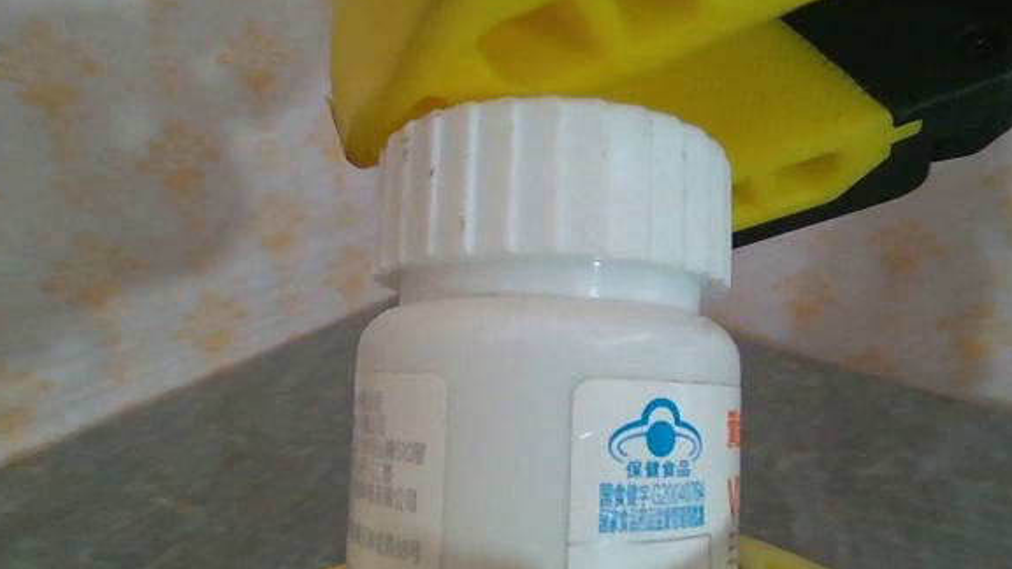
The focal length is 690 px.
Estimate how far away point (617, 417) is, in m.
0.063
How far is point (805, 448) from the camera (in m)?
0.469
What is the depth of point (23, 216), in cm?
40.1
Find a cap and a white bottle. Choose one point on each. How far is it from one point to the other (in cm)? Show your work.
Cap: pixel (545, 190), depth: about 6.5 cm
White bottle: pixel (543, 489), depth: about 6.1 cm
Difference in the image plane: about 2.7 cm
Depth difference = 6.5 - 6.1 = 0.4 cm
Straight-line distance = sqrt(difference in the image plane^2 + depth difference^2) = sqrt(2.7^2 + 0.4^2) = 2.7 cm
